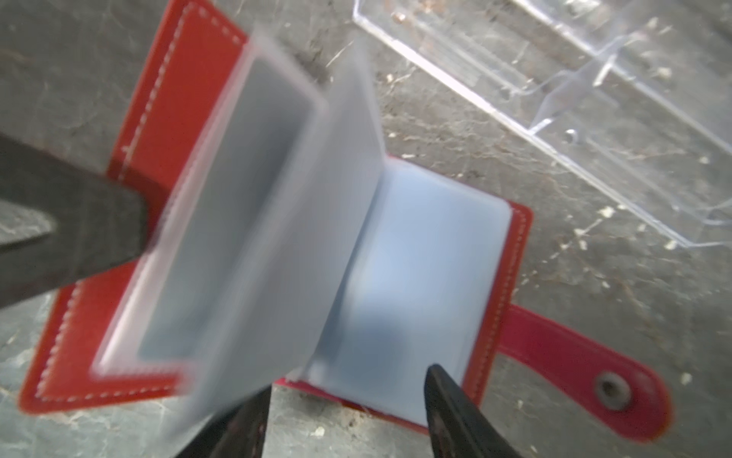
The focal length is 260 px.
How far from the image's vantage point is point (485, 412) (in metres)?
0.12

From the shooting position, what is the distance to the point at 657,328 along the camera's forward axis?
0.13 metres

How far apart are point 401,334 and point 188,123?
100mm

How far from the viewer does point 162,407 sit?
0.11m

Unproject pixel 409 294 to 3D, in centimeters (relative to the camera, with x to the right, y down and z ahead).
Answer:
(2.4, 2.6, 10.8)

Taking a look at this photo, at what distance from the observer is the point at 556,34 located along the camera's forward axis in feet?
0.42

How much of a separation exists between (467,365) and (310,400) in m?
0.07

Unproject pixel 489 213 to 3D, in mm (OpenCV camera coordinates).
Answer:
(59, -6, 110)

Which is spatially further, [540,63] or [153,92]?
[540,63]

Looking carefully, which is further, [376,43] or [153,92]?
[376,43]

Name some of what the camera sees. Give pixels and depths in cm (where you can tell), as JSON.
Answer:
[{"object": "dark grey credit card", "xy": [237, 206]}, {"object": "holder", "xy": [158, 131], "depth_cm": 6.5}, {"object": "transparent tiered acrylic rack", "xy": [574, 118]}]

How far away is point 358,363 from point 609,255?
0.435ft

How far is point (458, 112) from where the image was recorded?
0.408 ft

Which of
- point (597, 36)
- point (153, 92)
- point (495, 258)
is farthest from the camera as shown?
point (597, 36)

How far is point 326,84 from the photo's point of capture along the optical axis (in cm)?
12.0

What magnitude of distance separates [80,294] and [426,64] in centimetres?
14.8

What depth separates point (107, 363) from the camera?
6.7 cm

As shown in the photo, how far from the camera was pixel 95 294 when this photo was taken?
6.2 cm
